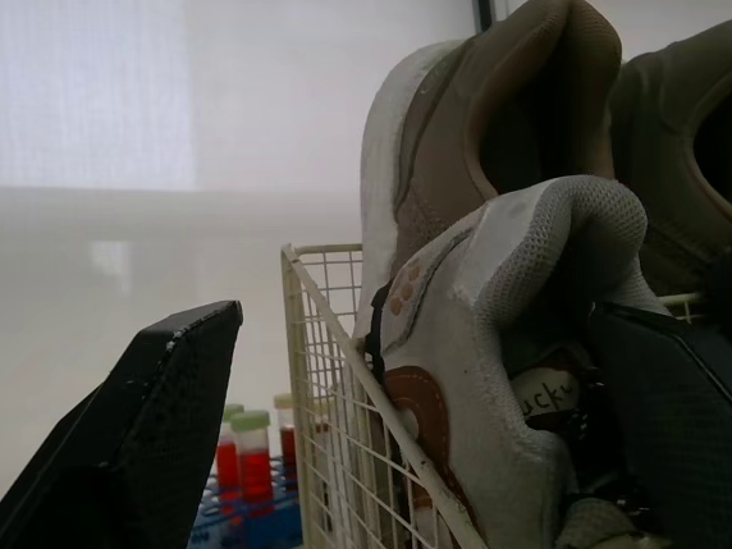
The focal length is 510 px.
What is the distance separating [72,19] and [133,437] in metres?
0.87

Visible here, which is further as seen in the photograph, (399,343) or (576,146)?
(576,146)

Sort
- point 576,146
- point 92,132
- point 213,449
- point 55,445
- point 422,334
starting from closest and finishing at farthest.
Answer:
point 55,445, point 213,449, point 422,334, point 576,146, point 92,132

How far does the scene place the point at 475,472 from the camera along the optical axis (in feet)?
0.31

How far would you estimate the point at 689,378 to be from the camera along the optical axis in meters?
0.07

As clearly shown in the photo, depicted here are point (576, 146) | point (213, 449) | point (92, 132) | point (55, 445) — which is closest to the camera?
point (55, 445)

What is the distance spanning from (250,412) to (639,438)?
40.9 cm

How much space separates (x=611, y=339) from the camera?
0.09 meters

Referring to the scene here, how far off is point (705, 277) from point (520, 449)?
157 mm

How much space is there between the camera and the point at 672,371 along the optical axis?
0.07 meters

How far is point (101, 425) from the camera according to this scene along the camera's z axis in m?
0.06

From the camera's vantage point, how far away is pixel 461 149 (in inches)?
6.37

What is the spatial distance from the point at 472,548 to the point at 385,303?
0.200 feet

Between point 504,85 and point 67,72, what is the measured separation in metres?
0.77

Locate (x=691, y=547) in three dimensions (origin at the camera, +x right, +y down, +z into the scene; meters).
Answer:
(0.045, 0.038, 0.068)

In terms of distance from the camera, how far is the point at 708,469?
0.216 ft

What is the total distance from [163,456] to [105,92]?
81.3cm

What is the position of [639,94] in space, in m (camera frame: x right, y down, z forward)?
(0.117, -0.077, 0.215)

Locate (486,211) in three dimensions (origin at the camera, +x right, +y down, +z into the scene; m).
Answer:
(0.025, -0.013, 0.106)

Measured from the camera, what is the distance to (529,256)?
9.2 cm

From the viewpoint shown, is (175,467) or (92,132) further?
(92,132)

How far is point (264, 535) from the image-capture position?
0.42m

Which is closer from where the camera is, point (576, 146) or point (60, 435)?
point (60, 435)
